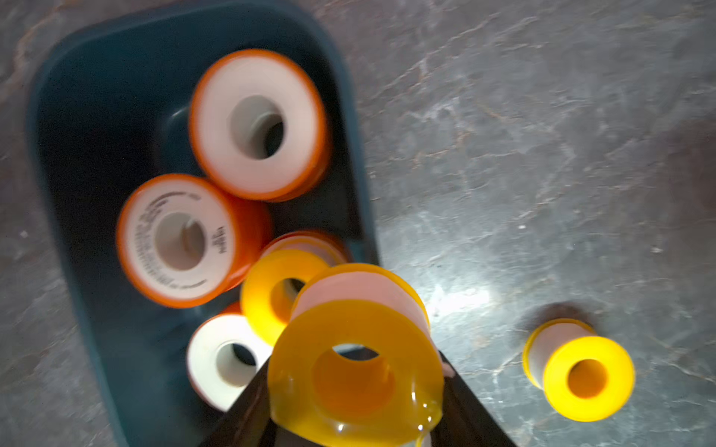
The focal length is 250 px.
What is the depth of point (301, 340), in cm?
7.5
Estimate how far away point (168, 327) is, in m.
0.180
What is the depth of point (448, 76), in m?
0.172
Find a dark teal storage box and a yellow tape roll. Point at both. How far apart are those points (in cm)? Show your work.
Dark teal storage box: at (115, 81), depth ≈ 13.9 cm
Yellow tape roll: at (267, 304), depth ≈ 14.1 cm
Difference across the image ≈ 14.3 cm
Depth difference = 14.1 - 13.9 = 0.2 cm
Distance = √(difference across the image² + depth difference²) = √(14.3² + 0.2²) = 14.3 cm
